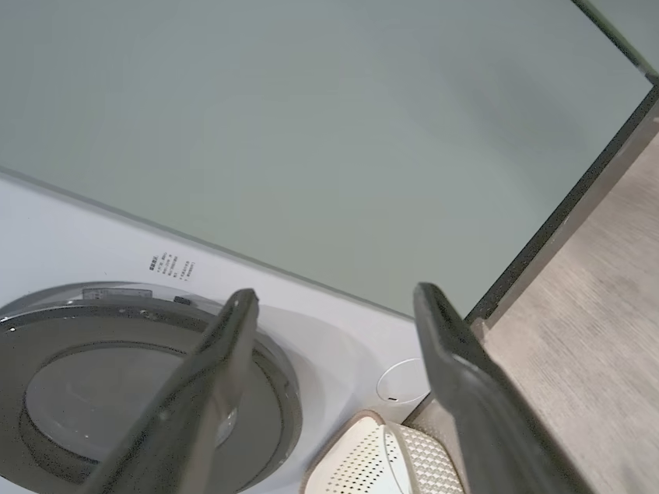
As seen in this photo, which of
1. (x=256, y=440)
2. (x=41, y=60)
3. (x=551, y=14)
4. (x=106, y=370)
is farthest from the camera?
(x=256, y=440)

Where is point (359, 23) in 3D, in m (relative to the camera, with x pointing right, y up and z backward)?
(0.028, 0.218, -0.364)

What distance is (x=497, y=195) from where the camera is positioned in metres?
0.491

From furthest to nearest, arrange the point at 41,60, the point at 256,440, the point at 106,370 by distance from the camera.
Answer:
the point at 256,440 > the point at 106,370 > the point at 41,60

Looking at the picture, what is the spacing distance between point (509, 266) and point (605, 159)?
200 mm

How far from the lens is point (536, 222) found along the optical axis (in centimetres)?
52.7

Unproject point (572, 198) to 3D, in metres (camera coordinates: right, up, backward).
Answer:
(0.348, 0.069, -0.530)

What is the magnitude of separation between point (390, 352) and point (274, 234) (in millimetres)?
284

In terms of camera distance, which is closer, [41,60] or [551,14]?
[41,60]

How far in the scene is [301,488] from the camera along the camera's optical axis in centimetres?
69.6

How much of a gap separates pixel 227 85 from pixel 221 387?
350 millimetres

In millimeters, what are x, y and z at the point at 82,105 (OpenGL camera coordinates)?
(-233, 133, -349)

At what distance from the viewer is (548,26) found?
40.1cm

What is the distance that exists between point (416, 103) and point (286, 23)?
15.8cm

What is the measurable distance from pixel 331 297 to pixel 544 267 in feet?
1.188

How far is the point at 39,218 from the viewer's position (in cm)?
38.9

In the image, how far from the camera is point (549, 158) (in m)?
0.481

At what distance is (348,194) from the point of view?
1.466ft

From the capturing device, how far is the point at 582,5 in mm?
396

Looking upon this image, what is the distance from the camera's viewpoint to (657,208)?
48.9 cm

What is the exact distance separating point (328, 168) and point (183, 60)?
0.584 feet

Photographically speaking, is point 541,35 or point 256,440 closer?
point 541,35

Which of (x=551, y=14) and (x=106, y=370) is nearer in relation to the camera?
(x=551, y=14)
